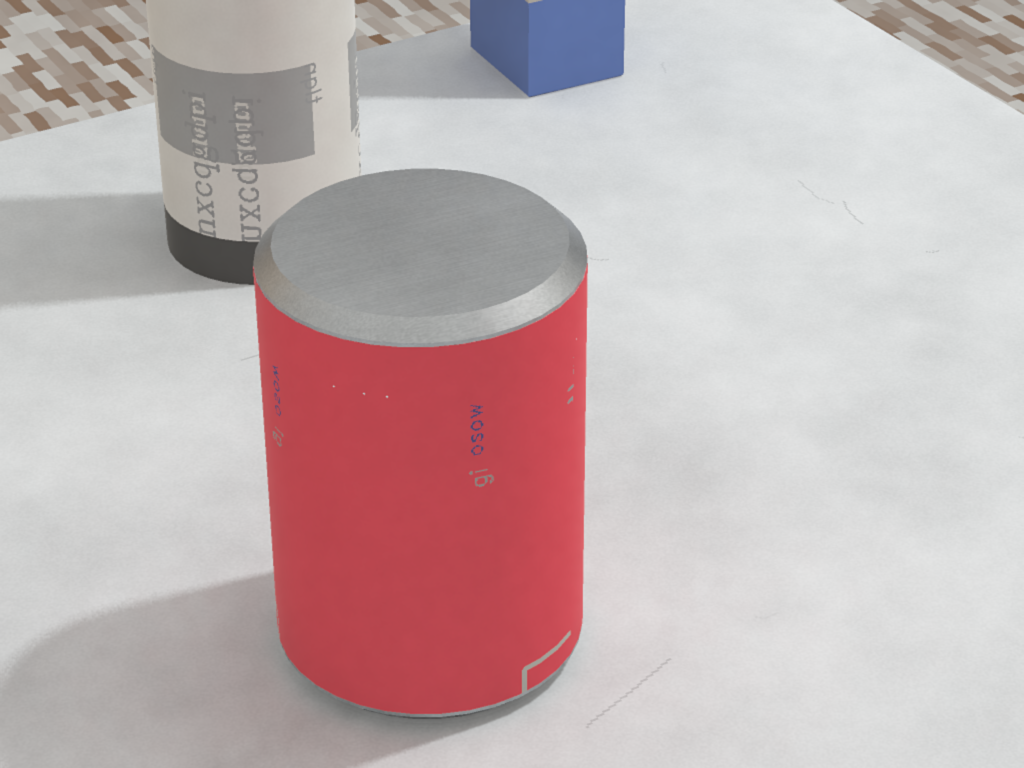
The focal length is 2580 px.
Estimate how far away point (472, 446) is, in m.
0.557
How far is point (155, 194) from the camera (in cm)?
81.5
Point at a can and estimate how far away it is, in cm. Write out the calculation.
Position in the image: (425, 438)
Edge pixels: (420, 169), (420, 718)
Size in pixels = 718 - 169 = 549 px
Real size ≈ 12.7 cm
Depth = focal length * real size / size in pixels = 2580 * 12.7 / 549 = 59.7 cm
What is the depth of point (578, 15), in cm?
86.3
